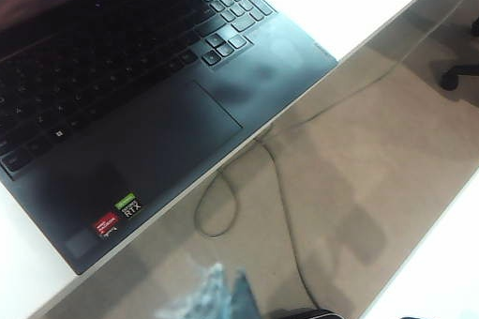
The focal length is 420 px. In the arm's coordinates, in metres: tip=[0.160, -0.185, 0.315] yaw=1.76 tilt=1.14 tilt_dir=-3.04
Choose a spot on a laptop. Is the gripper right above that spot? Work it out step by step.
Laptop: pixel (124, 59)
Going straight down, the gripper lands: below the picture
Error right in the picture ≈ -0.099 m
Error up in the picture ≈ 0.281 m
Picture right, in the arm's axes = (cos(yaw), sin(yaw)) = (cos(1.76), sin(1.76)) = (-0.188, 0.982)
Picture up, in the arm's axes = (-sin(yaw), cos(yaw)) = (-0.982, -0.188)
Move = error right × picture right + error up × picture up = -0.099 × (-0.188, 0.982) + 0.281 × (-0.982, -0.188) = (-0.257, -0.150) m
Target = tip + move = (0.160, -0.185) + (-0.257, -0.150) = (-0.097, -0.335) m
Length of the move = √((-0.257)² + (-0.150)²) = 0.298 m
Lined up (within 0.02 m)? 0.298 ≥ 0.02, so no
